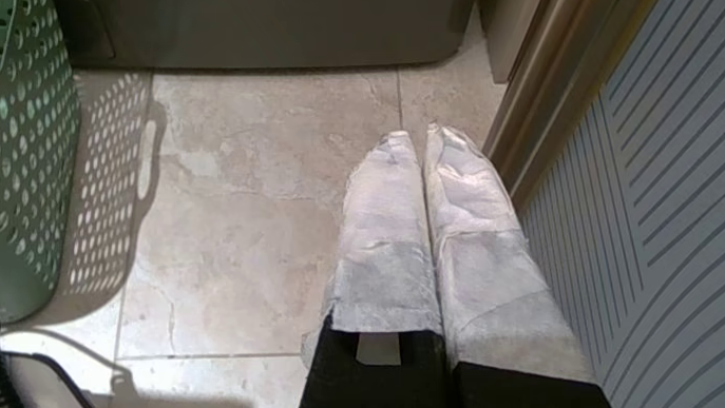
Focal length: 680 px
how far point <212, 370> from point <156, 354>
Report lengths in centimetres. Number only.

6.3

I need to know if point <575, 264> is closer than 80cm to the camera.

yep

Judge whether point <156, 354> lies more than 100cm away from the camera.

nope

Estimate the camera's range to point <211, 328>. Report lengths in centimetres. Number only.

75.5

